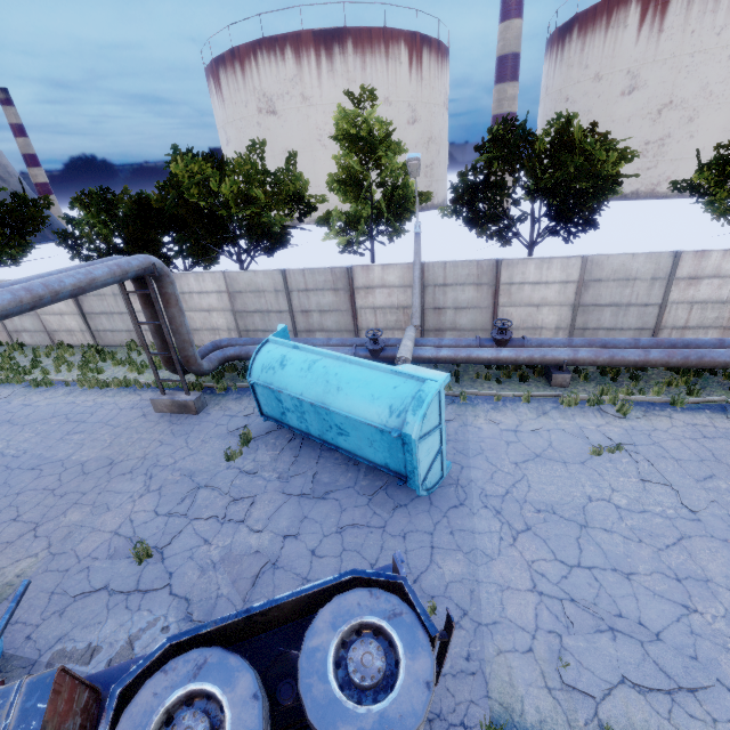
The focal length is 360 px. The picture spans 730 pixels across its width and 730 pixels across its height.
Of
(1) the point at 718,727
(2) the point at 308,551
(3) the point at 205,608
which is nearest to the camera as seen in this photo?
(1) the point at 718,727

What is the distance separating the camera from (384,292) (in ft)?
49.9

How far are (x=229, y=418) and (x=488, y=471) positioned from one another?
8.35 m

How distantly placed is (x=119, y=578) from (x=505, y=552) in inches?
304

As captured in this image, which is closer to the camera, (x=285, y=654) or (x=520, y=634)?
(x=285, y=654)

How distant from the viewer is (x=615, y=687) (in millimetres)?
5195

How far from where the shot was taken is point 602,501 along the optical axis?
26.4ft

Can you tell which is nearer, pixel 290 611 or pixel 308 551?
pixel 290 611

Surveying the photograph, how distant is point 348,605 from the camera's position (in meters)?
3.77

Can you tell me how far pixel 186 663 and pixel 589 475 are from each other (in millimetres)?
8855

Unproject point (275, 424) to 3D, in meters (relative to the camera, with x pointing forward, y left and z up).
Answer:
(11.65, 2.86, -1.91)

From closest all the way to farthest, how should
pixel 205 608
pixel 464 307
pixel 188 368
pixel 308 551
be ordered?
pixel 205 608
pixel 308 551
pixel 188 368
pixel 464 307

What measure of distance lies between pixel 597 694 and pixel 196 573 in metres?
6.98

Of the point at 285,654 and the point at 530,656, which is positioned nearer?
the point at 285,654

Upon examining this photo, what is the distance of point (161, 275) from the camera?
444 inches

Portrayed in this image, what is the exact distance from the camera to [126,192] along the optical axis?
75.7ft

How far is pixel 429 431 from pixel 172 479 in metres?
6.99

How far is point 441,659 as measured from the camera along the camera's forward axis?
181 inches

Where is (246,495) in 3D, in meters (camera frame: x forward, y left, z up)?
(9.01, 2.91, -3.22)

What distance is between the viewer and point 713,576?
253 inches

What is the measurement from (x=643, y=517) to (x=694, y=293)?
977 centimetres

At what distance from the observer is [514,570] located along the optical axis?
6.82 meters

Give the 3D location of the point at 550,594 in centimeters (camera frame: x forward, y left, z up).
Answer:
(639, -325, -402)
